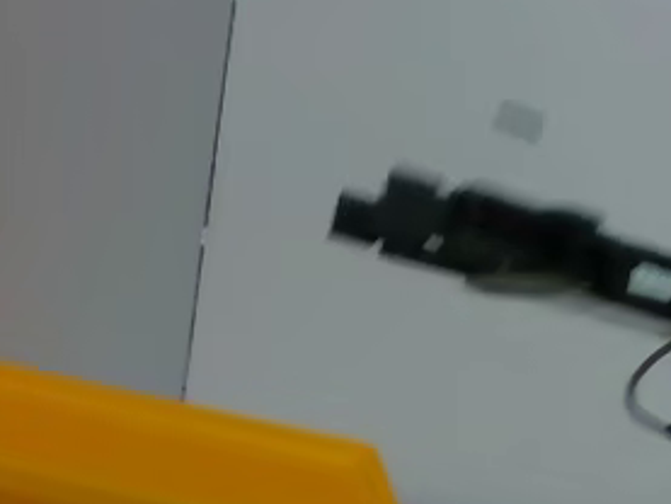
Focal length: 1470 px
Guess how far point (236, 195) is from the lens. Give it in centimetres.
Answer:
It's roughly 97.2 cm from the lens.
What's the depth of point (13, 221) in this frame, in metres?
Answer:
Maybe 0.766 m.
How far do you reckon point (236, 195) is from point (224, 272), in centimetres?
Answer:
Around 5.2 cm.
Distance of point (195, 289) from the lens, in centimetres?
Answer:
Point (195, 289) sits about 97.5 cm away.
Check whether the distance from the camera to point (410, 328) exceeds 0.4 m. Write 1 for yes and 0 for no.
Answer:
1
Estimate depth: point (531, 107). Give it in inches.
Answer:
35.7 in or so.
